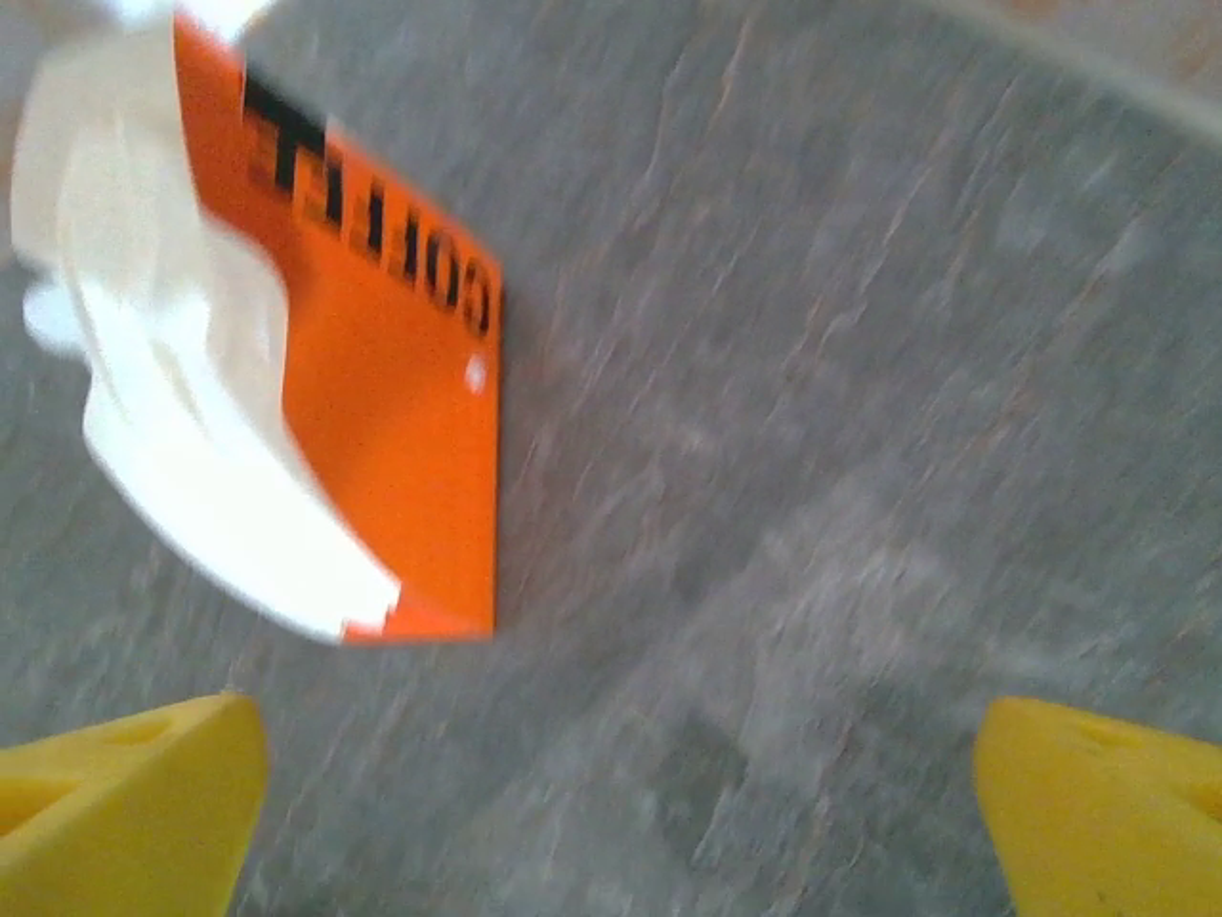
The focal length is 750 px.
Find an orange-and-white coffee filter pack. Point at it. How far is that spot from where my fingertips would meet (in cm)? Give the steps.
Where the fingertips would meet: pixel (621, 733), depth ≈ 9.3 cm
Orange-and-white coffee filter pack: pixel (287, 383), depth ≈ 16.6 cm
Ahead = object depth − fingertip depth = 16.6 − 9.3 = 7.3 cm
Right of the fingertips ≈ -7.5 cm
Down from the fingertips ≈ -5.1 cm
Distance = √(ahead² + right² + down²) = √(7.3² + (-7.5)² + (-5.1)²) = 11.6 cm
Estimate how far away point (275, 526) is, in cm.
19.9
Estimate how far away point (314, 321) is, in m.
0.178
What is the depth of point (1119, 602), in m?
0.186
